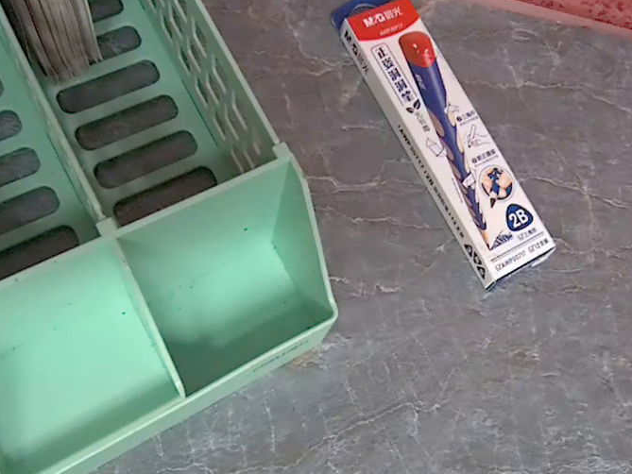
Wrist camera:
Point [67, 191] has a depth from the camera of 35.4 cm.
Point [162, 359] lies at roughly 28.2 cm from the camera.
Between point [291, 307] and point [253, 87], the one more in the foreground is point [291, 307].
Point [67, 64] and point [130, 241] differ in depth, and the closer of them is point [130, 241].
Taking depth into account, point [253, 87] and point [130, 241] are 16.4 cm apart.
